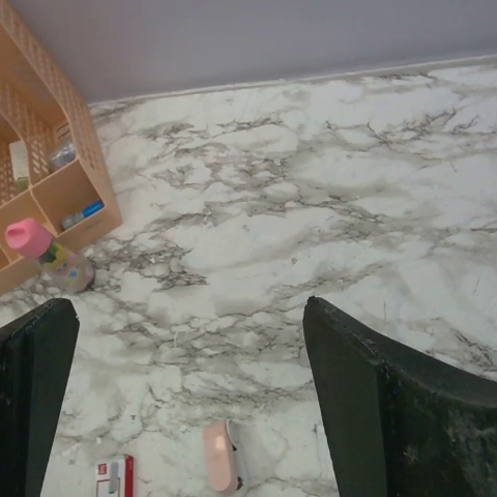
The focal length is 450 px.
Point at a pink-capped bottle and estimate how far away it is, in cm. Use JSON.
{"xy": [31, 242], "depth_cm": 51.0}
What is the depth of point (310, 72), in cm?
64.6
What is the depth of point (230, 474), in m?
0.38
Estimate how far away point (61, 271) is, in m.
0.56
